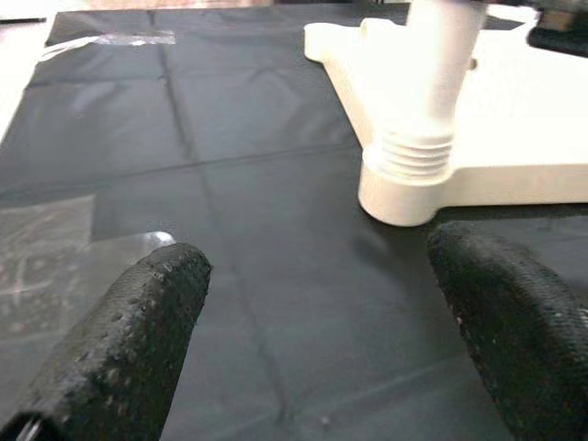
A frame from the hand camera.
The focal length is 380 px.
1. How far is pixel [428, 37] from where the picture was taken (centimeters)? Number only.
19.0
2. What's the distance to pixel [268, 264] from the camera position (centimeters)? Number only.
22.5
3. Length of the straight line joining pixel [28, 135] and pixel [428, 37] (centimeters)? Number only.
33.4
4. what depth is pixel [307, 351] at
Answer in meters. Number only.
0.183
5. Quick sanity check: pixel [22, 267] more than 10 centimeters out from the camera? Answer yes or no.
yes
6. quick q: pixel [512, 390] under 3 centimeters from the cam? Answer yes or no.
no
